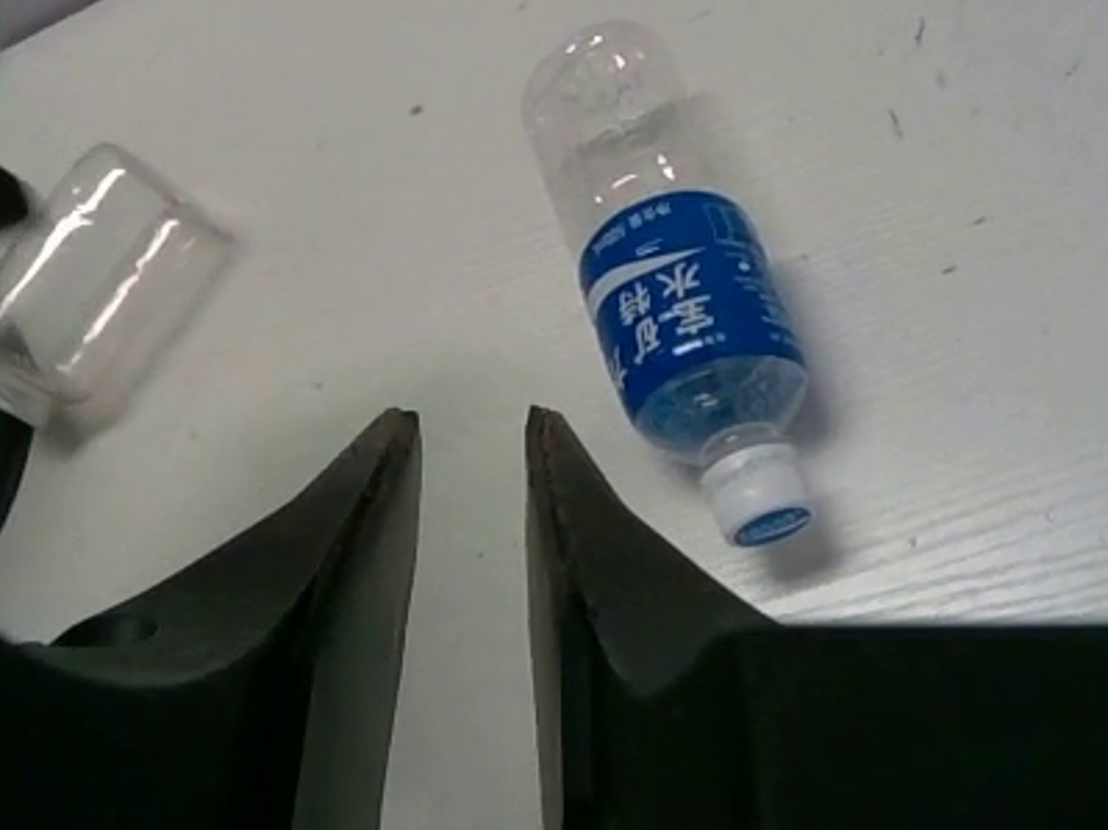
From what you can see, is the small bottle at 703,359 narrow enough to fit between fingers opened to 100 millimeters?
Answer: Yes.
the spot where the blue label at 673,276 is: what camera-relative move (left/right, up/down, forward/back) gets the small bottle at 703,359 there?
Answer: Left 7 millimeters, up 26 millimeters and forward 15 millimeters.
